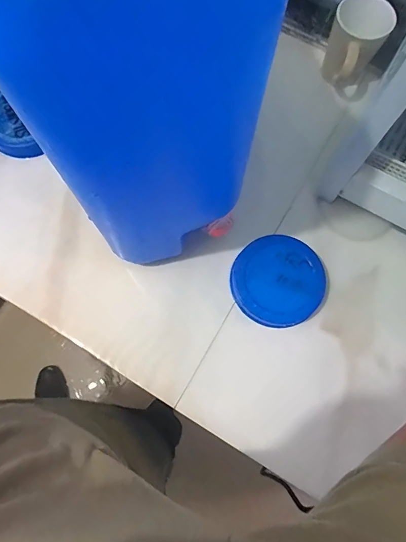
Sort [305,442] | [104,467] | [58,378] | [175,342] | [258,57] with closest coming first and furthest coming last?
[258,57], [104,467], [305,442], [175,342], [58,378]

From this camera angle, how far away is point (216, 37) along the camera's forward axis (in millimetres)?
203

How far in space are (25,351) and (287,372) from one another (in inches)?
44.70

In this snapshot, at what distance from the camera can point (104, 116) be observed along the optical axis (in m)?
0.249

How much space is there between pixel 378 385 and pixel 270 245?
0.710 ft

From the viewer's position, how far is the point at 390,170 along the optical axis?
18.13 inches

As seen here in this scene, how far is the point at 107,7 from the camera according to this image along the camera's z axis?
6.46 inches

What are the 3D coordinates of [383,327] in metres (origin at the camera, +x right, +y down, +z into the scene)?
(0.238, 0.075, 0.489)

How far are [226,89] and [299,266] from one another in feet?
0.945

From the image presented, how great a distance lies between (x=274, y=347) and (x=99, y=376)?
1.008 metres

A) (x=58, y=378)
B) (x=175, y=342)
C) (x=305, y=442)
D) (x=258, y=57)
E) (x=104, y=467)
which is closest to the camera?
(x=258, y=57)

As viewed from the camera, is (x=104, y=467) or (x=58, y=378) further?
(x=58, y=378)

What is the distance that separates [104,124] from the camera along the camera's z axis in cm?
25.6

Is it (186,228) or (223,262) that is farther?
(223,262)

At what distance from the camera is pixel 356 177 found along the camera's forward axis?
1.516 feet

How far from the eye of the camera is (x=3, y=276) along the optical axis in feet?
1.659

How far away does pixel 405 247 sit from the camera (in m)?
0.521

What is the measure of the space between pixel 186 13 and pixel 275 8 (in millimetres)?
50

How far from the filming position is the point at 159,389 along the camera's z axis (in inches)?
18.39

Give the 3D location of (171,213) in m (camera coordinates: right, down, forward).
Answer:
(-0.033, -0.060, 0.384)

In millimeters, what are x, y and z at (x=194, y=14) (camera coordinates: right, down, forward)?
(-4, -129, 183)

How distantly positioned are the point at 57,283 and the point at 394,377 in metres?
0.451

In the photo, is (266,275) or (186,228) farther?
(266,275)
